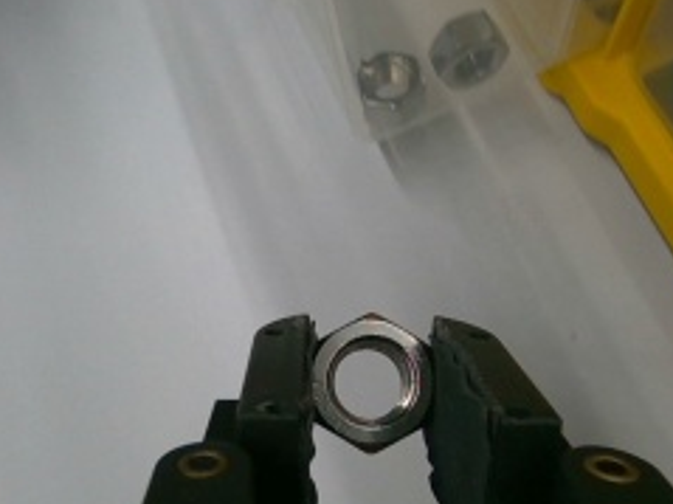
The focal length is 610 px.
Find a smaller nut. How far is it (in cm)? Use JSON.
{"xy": [468, 49], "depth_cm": 17.7}
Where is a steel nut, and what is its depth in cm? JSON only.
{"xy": [370, 333], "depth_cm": 9.7}
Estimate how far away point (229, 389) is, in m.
0.21
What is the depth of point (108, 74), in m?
0.26
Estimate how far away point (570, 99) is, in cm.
20.7
